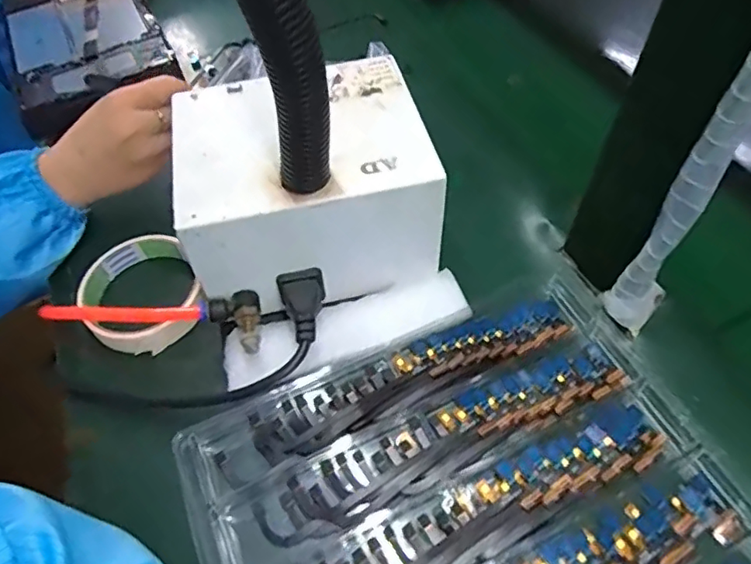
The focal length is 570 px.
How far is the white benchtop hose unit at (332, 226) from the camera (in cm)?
37.8
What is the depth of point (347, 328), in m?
0.356
